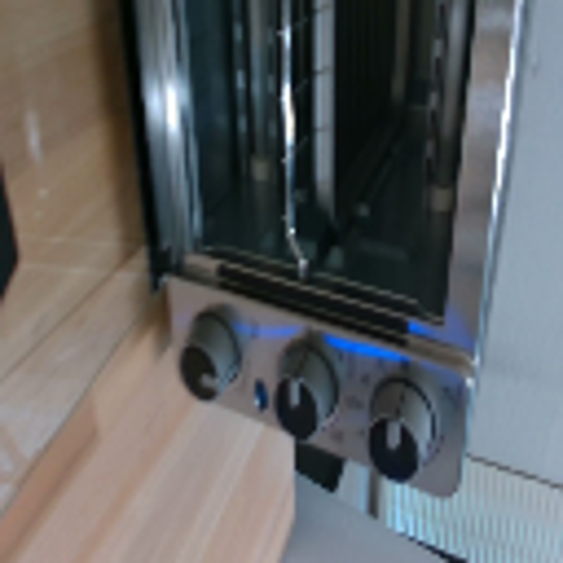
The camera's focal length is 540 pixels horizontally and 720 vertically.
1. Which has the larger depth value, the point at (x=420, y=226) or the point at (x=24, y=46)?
point at (x=420, y=226)
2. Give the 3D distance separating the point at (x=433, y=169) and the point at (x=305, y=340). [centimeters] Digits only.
12.7
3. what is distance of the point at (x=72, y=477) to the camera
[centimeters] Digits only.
32.7
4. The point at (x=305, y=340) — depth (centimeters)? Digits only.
32.7
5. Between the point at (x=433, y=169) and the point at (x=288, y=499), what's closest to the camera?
point at (x=433, y=169)
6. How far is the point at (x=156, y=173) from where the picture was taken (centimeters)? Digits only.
33.4
